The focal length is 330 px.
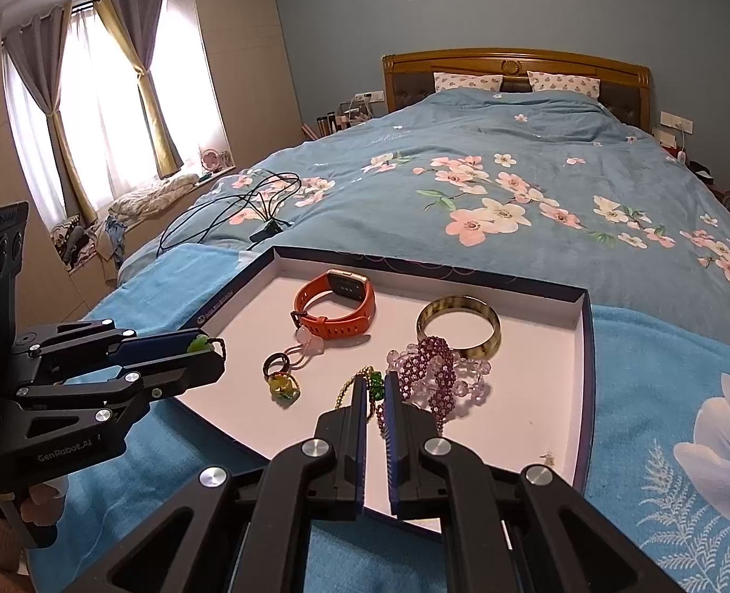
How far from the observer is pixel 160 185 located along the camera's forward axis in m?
1.89

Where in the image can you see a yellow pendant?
(284, 388)

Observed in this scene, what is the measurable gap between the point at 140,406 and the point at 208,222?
2.613 feet

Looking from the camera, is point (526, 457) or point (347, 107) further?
point (347, 107)

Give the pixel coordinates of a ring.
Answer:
(277,361)

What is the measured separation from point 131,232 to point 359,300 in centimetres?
208.5

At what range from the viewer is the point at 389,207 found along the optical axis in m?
0.53

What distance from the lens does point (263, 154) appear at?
2.44 m

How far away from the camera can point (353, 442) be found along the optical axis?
3.24 inches

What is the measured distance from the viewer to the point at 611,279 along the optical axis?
0.34 metres

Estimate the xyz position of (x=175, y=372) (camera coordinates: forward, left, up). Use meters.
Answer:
(0.136, 0.091, -0.036)

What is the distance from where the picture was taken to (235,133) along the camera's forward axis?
2.15 meters

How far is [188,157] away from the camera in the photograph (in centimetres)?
217.0

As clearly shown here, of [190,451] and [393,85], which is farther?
[393,85]

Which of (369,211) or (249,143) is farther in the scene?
(249,143)

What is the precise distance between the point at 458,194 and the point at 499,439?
45.7 cm

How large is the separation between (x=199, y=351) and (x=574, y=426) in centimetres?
20.9

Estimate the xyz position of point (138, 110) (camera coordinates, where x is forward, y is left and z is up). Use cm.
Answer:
(171.9, 169.7, 139.4)

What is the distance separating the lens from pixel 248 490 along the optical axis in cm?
6.9
